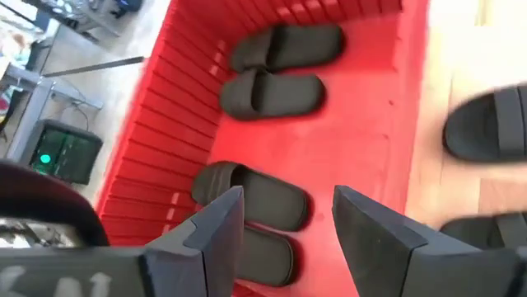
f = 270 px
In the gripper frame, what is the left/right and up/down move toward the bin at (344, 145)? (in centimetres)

right by 12.2 cm, then down by 8.9 cm

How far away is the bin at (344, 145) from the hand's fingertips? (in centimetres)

approximately 36.2 cm

